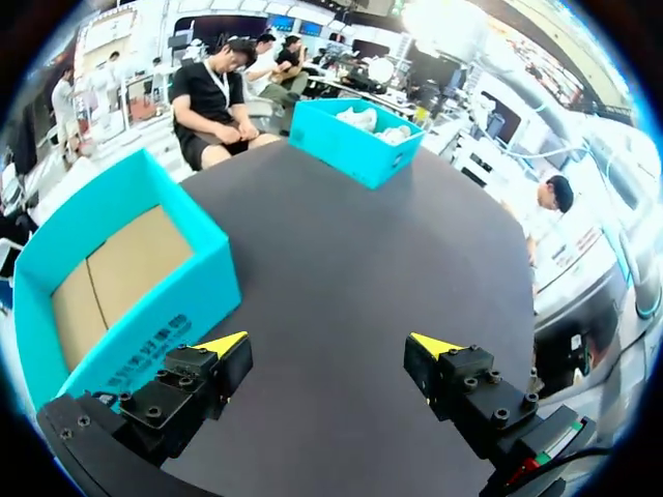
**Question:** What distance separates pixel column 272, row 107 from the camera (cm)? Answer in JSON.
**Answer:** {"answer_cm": 197.2}

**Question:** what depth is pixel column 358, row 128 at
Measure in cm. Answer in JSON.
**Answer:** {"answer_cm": 45.1}

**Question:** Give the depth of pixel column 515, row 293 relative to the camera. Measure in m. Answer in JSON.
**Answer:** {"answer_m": 0.471}

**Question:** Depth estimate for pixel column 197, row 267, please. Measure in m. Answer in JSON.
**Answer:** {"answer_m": 0.169}

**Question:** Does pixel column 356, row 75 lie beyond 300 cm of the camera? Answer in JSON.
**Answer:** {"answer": false}

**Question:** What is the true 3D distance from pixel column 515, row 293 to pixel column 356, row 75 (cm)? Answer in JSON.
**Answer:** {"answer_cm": 240.2}

